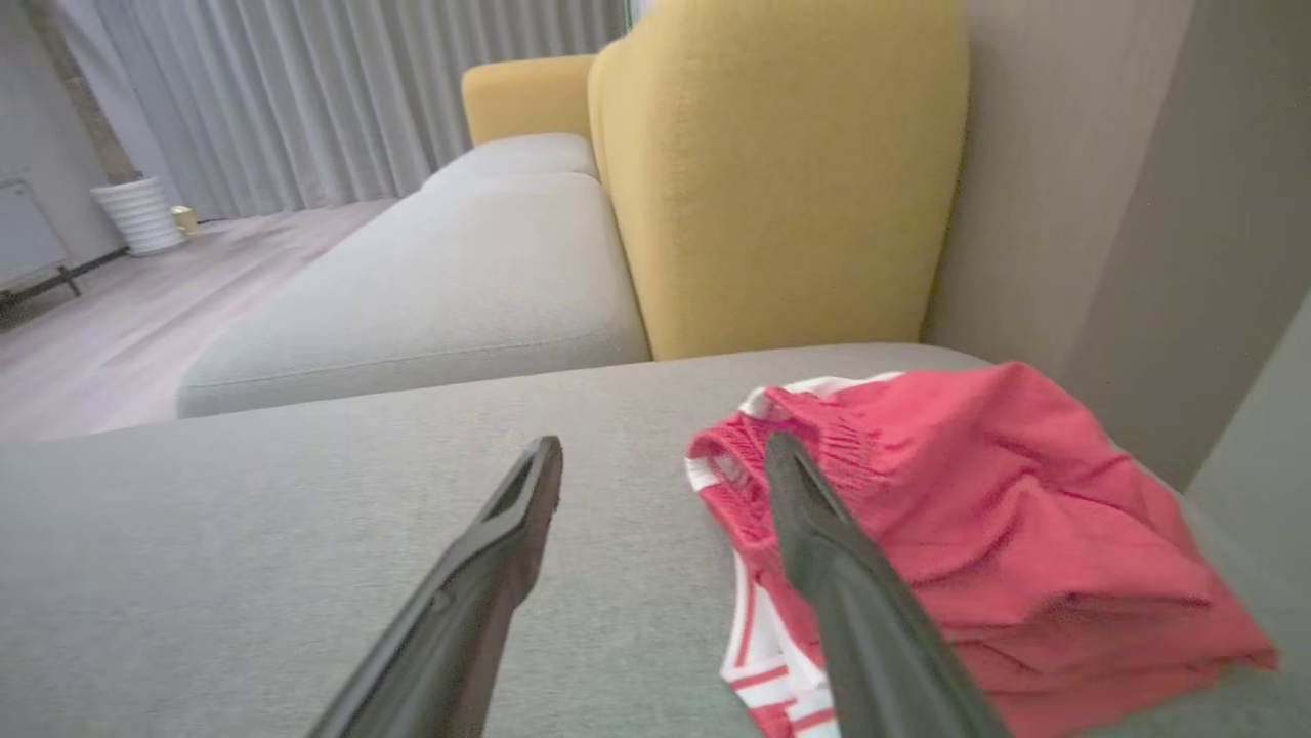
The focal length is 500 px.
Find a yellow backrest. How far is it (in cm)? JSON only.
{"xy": [775, 104], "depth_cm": 42.4}
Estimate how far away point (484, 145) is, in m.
2.32
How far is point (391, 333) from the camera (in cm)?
58.2
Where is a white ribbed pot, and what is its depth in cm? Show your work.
Location: (134, 201)
Endpoints: (116, 225), (168, 203)
Size in the image = sqrt((168 - 116)^2 + (225 - 203)^2) = 56 px
Actual size: about 27.7 cm
Depth = focal length * actual size / size in the image = 500 * 27.7 / 56 = 247.3 cm
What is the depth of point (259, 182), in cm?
324.8
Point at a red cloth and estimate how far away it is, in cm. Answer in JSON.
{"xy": [1026, 529], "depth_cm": 17.1}
